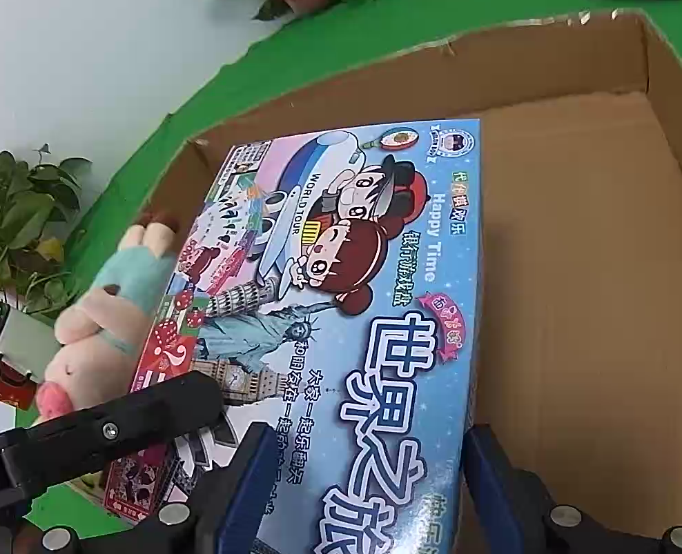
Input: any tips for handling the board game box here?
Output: Grip it firmly by its sides without squeezing hard, since the thin card could crush.
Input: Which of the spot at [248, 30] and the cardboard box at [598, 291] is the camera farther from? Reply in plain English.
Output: Probably the spot at [248, 30].
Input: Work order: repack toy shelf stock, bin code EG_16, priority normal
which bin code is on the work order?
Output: The bin code is EG_16.
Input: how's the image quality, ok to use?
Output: Well lit, slightly soft
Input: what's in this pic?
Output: A gripper is at a colourful Chinese board game box that sits partly over an open cardboard carton, with a plush doll and a leafy plant off to the left on a green surface.
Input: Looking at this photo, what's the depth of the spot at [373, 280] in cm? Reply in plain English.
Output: About 14.2 centimetres.
